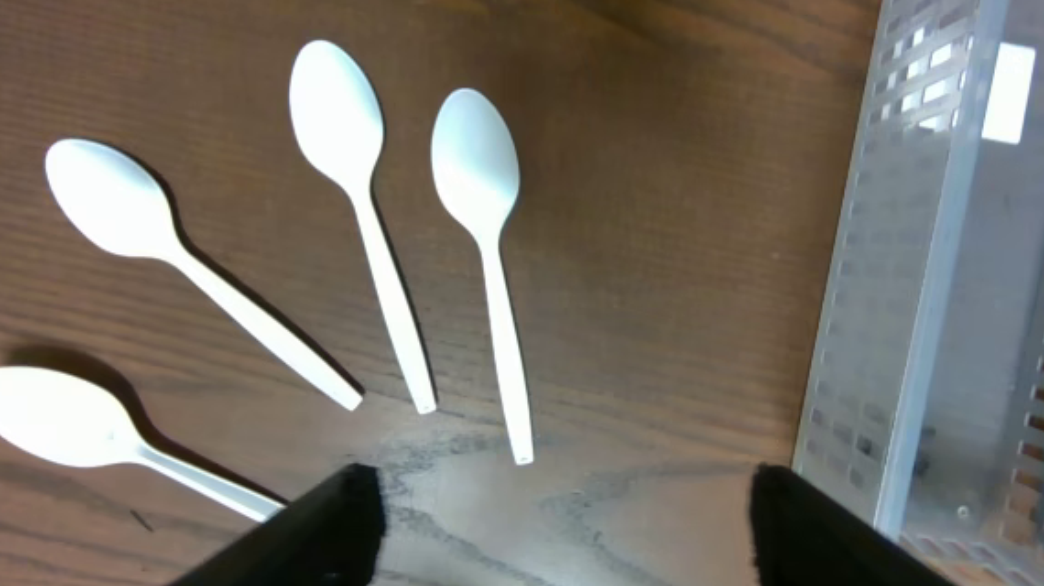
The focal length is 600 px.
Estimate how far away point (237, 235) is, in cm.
26.1
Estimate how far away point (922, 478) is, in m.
0.288
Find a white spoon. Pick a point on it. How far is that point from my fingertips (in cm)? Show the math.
Where the fingertips would meet: at (553, 498), depth ≈ 9.5 cm
White spoon: at (475, 160), depth ≈ 26.5 cm
Ahead = object depth - fingertip depth = 26.5 - 9.5 = 17.0 cm
Right of the fingertips ≈ -3.6 cm
Down from the fingertips ≈ -9.0 cm
Distance = √(ahead² + right² + down²) = √(17.0² + (-3.6)² + (-9.0)²) = 19.6 cm
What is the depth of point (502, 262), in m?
0.270
